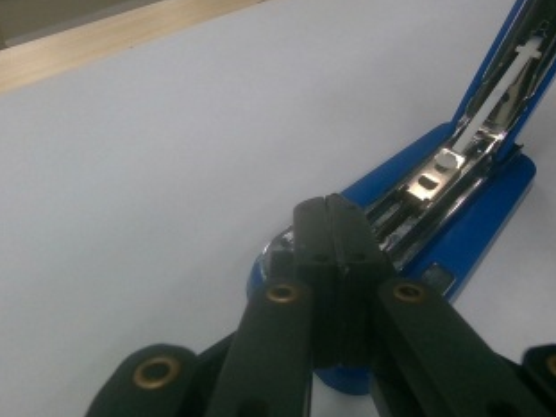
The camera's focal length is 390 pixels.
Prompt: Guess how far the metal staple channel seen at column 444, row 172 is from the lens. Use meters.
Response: 0.137

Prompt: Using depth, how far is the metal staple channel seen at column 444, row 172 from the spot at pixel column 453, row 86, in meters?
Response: 0.114

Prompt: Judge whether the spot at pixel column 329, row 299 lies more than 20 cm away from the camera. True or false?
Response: false

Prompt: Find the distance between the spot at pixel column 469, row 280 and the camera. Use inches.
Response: 5.5

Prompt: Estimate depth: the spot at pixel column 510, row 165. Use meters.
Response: 0.162

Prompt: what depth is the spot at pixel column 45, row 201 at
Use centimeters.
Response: 16.4

